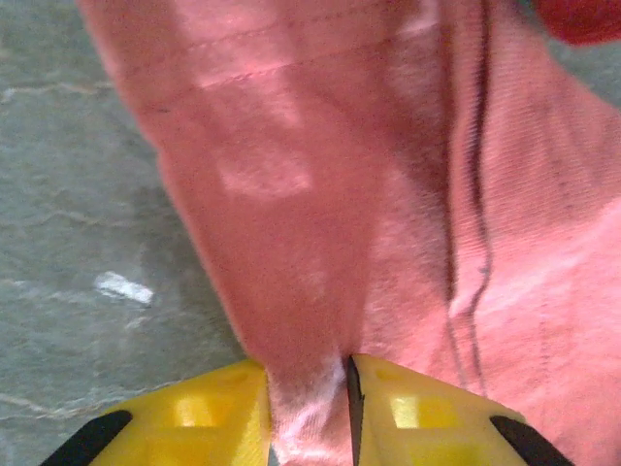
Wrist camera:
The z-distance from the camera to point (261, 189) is 8 cm.
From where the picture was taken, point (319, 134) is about 7 cm away.
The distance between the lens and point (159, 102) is 7 cm.
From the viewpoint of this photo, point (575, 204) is 8 cm away.
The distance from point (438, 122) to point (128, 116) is 6 cm.
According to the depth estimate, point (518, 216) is 8 cm from the camera.
